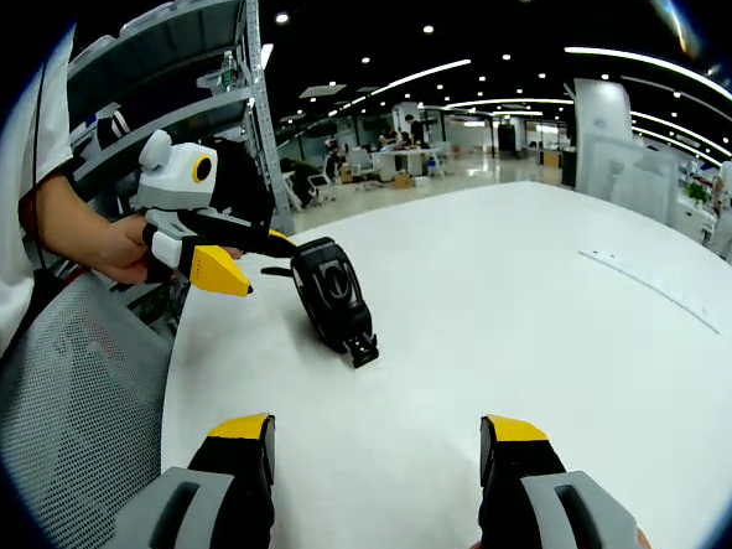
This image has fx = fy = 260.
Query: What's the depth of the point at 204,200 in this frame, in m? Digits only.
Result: 0.214
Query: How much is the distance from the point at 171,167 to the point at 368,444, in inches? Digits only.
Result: 10.6
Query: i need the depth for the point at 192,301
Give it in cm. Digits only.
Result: 39.8
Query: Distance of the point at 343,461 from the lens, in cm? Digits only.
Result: 14.1
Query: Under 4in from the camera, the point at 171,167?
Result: No.
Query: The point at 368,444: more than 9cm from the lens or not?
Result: Yes.
